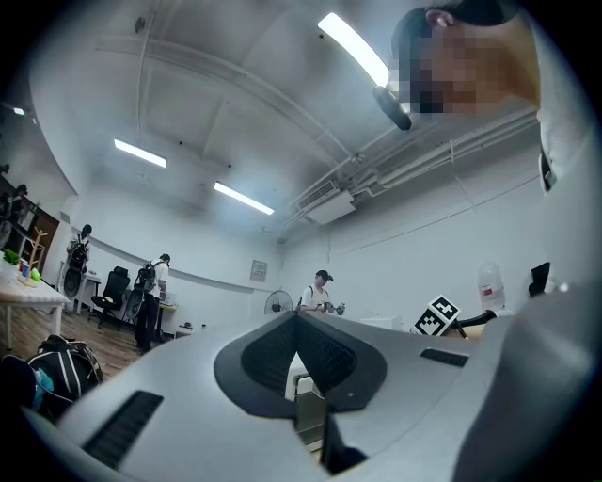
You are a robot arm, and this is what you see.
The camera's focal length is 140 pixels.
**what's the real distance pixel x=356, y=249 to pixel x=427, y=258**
about 125 cm

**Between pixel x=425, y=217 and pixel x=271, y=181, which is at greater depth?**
pixel x=271, y=181

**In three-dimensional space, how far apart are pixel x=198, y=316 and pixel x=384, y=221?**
about 446 cm

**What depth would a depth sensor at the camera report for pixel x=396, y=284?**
about 184 cm

